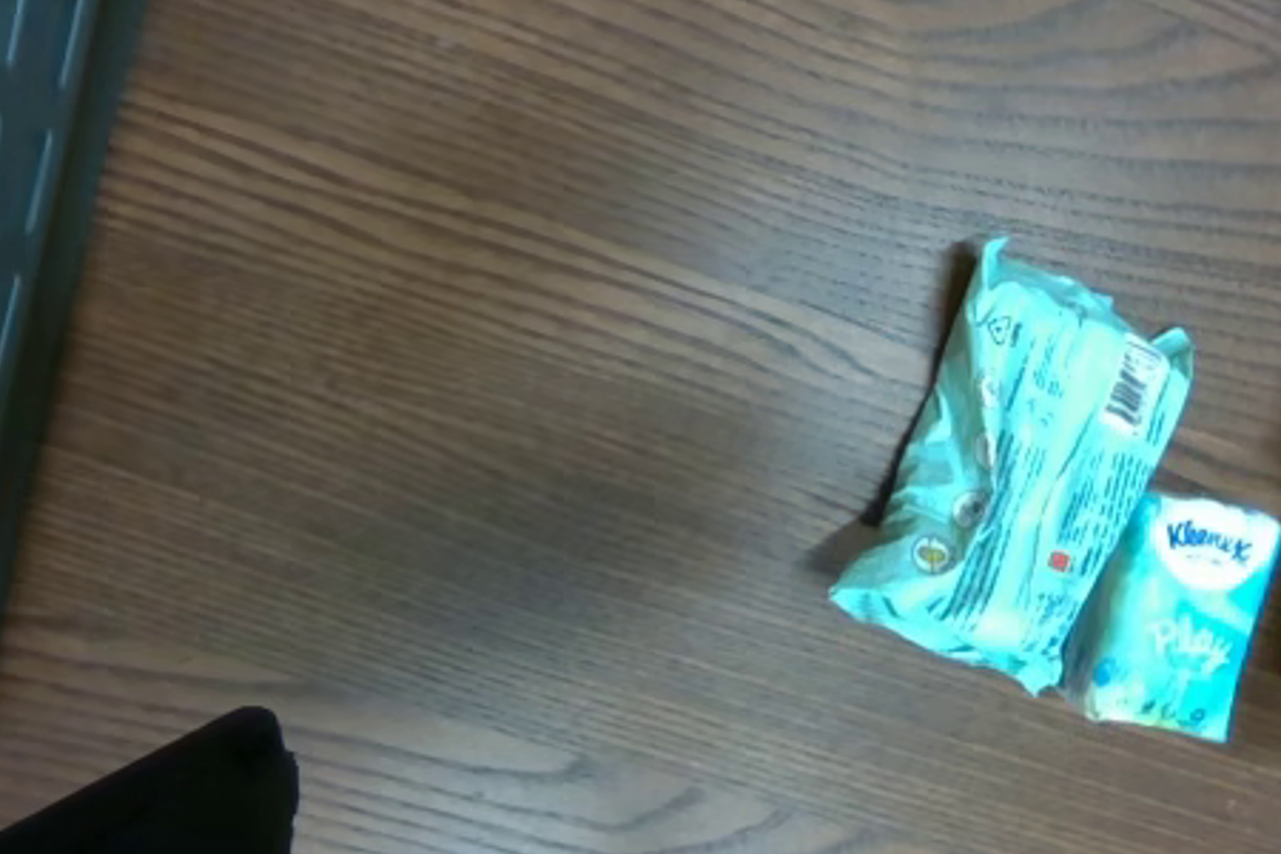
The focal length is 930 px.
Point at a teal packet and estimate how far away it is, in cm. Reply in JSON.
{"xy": [1046, 422], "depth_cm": 27.4}
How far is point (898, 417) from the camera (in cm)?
29.8
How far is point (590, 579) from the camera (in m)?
0.298
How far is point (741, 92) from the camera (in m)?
0.280
